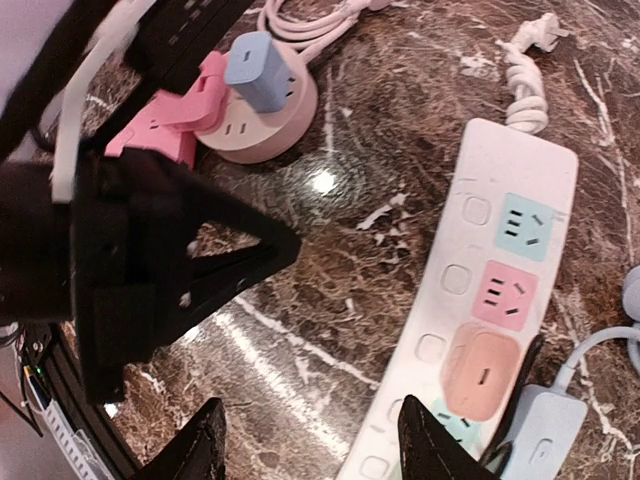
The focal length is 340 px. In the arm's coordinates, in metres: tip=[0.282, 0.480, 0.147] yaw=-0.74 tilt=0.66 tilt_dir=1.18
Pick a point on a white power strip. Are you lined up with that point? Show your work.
White power strip: pixel (476, 315)
Where the gripper would land if lowered straight down: (364, 350)
Gap right in the image ≈ 0.068 m
Gap up in the image ≈ 0.023 m
Image right, in the arm's axes = (cos(yaw), sin(yaw)) = (cos(-0.74), sin(-0.74)) = (0.738, -0.674)
Image up, in the arm's axes = (-sin(yaw), cos(yaw)) = (0.674, 0.738)
Move = gap right · image right + gap up · image up = 0.068 · (0.738, -0.674) + 0.023 · (0.674, 0.738) = (0.066, -0.029) m
New position = tip + move = (0.282, 0.480) + (0.066, -0.029) = (0.348, 0.451) m
Length of the move = √(0.066² + (-0.029)²) = 0.072 m
Lined up (within 0.02 m)? 0.072 ≥ 0.02, so no
